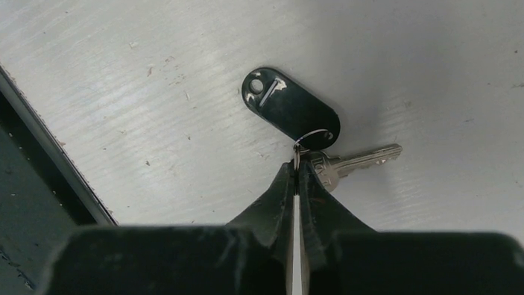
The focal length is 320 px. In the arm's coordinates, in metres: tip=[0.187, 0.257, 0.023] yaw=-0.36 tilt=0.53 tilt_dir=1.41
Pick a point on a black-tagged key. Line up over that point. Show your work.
Black-tagged key: pixel (276, 98)
Where the gripper would land: (299, 162)
Error right in the image ~ -0.008 m
Error up in the image ~ 0.033 m
Image right, in the arm's axes = (cos(yaw), sin(yaw)) = (cos(-0.36), sin(-0.36)) = (0.936, -0.352)
Image up, in the arm's axes = (-sin(yaw), cos(yaw)) = (0.352, 0.936)
Move = error right * image right + error up * image up = -0.008 * (0.936, -0.352) + 0.033 * (0.352, 0.936) = (0.004, 0.034) m
New position = tip + move = (0.187, 0.257) + (0.004, 0.034) = (0.191, 0.291) m
Length of the move = sqrt(0.004**2 + 0.034**2) = 0.034 m
Already lined up (within 0.02 m)? 0.034 >= 0.02, so no
